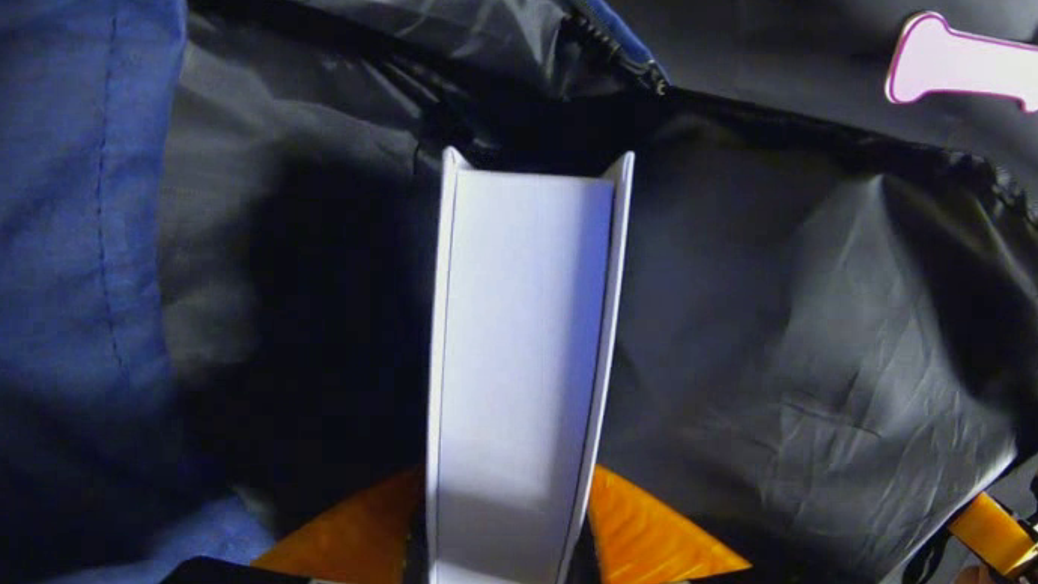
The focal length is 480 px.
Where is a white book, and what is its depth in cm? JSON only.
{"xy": [531, 226], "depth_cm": 9.5}
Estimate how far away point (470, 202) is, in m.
0.10
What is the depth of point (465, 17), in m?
0.14
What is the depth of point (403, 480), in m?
0.12
